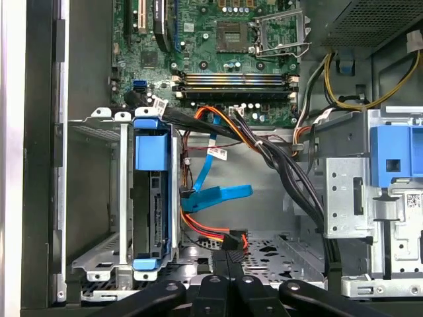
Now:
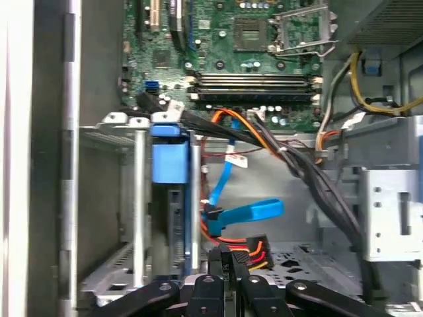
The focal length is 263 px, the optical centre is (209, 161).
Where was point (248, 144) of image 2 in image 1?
[228, 139]
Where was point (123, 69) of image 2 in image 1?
[113, 69]
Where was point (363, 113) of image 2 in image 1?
[331, 109]
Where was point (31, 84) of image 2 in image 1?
[25, 82]
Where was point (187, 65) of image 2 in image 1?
[173, 65]
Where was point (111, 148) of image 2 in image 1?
[101, 143]
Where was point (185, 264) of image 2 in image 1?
[167, 244]
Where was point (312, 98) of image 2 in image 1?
[289, 96]
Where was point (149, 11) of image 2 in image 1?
[136, 15]
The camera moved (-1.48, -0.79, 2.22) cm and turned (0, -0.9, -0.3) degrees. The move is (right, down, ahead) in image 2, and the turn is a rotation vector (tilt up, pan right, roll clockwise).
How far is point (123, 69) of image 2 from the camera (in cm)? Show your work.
Same point in image 1: (113, 69)
Lens distortion: small
Without the rotation = (113, 69) rotated by (0, 0.9, 0.3) degrees = (118, 69)
Parallax in x = 118 - 123 = -5 px, too small to triangulate
Estimated depth ~ 31.3 cm
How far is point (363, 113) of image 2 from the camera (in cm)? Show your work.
Same point in image 1: (331, 109)
Lens distortion: small
Without the rotation = (331, 109) rotated by (0, 0.9, 0.3) degrees = (336, 109)
Parallax in x = 336 - 363 = -27 px
Pixels from centre = 336 - 209 = 127 px
Depth = (focal length * move right - pixels from centre * move ahead) / parallax = (263 * (-1.48) - 127 * 2.22) / (-27) = (-389.24 - 281.94) / (-27) = -671.18 / (-27) = 24.9 cm
